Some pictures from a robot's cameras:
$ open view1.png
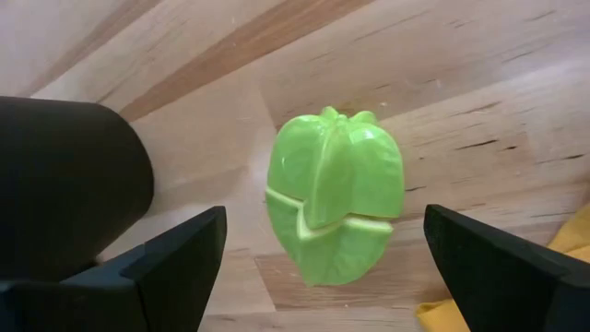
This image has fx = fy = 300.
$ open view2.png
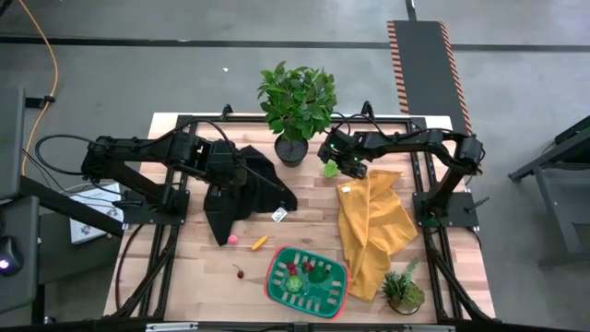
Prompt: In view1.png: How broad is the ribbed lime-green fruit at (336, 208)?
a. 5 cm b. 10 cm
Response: a. 5 cm

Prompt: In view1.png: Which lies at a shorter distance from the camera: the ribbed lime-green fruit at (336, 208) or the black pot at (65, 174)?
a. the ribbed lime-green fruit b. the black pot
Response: a. the ribbed lime-green fruit

